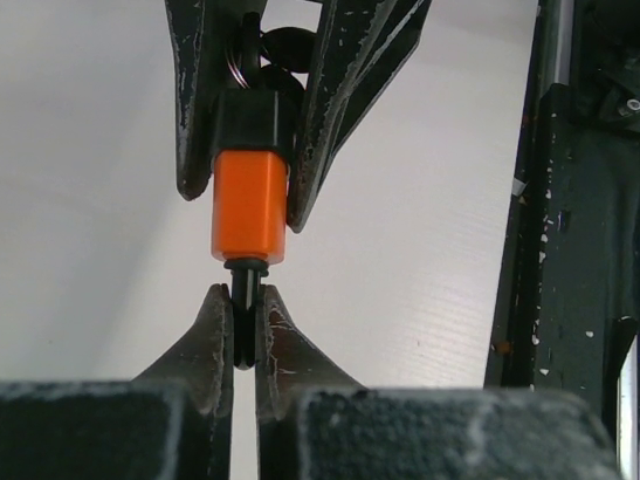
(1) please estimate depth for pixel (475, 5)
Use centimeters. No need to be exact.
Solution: 41 cm or so.
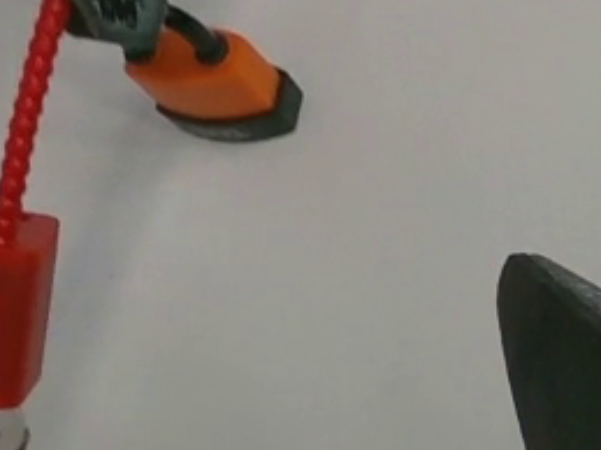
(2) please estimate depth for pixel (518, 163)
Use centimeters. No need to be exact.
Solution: 29 cm or so.
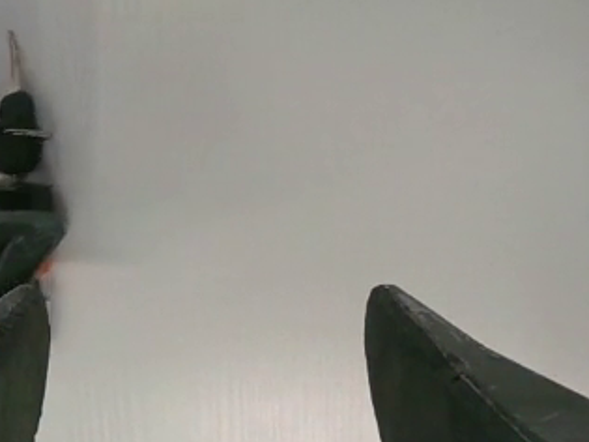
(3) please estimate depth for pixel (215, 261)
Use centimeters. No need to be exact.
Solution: 34 cm or so.
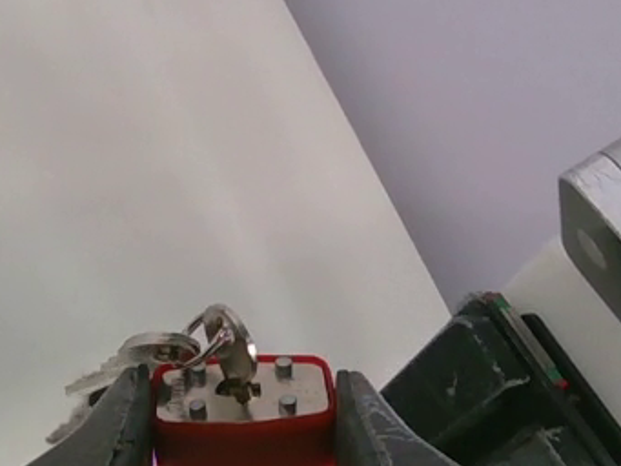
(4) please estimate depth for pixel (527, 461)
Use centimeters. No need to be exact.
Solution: 17 cm or so.
